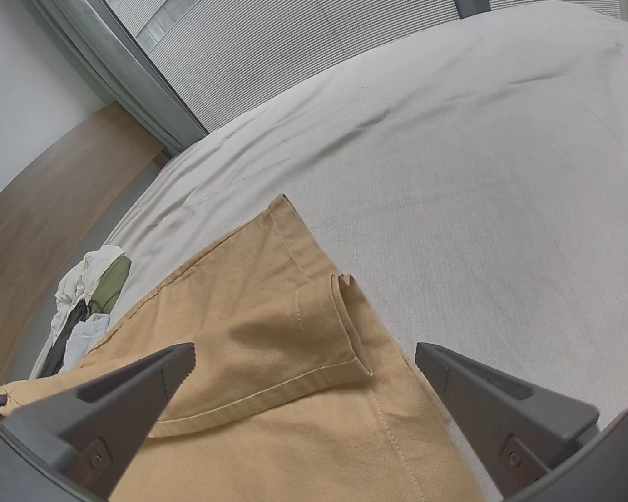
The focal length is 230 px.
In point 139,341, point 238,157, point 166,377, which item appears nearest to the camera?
point 166,377

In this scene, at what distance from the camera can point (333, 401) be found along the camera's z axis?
112 millimetres

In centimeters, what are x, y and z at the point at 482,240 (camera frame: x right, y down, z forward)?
(10.2, -0.4, 12.6)

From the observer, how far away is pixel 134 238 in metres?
0.525

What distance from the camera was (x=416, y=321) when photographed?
12.1cm

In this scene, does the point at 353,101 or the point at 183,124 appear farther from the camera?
the point at 183,124

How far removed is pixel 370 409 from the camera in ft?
0.334

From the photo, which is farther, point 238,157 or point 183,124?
point 183,124

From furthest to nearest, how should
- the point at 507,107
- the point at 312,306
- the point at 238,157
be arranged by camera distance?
the point at 238,157, the point at 507,107, the point at 312,306

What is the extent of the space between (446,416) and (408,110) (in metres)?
0.304

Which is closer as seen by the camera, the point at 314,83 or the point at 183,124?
the point at 314,83

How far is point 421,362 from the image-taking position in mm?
88

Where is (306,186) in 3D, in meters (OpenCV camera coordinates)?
(-0.008, -0.072, 0.255)

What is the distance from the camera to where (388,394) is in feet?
0.338

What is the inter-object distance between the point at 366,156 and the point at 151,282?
35.3cm

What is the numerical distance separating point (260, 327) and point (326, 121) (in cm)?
33.8

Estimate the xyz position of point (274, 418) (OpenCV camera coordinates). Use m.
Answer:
(-0.021, 0.096, 0.118)

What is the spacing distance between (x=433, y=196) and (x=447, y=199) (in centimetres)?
1.1

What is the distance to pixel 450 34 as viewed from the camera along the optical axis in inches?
16.12

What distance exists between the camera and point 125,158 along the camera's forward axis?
0.896m

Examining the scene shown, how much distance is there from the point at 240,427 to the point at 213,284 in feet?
0.475

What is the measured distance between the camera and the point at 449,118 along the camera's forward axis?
0.206 metres

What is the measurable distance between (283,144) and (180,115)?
990 mm
